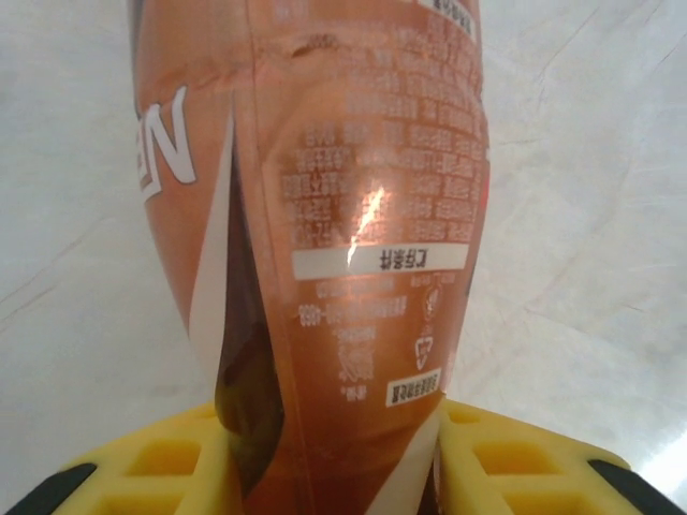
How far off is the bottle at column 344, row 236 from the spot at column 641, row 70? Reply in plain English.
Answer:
Roughly 14.9 centimetres in a straight line.
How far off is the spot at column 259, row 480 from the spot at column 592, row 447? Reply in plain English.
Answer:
Roughly 5.3 centimetres in a straight line.
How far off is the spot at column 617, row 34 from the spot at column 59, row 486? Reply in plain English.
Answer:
Roughly 19.5 centimetres in a straight line.
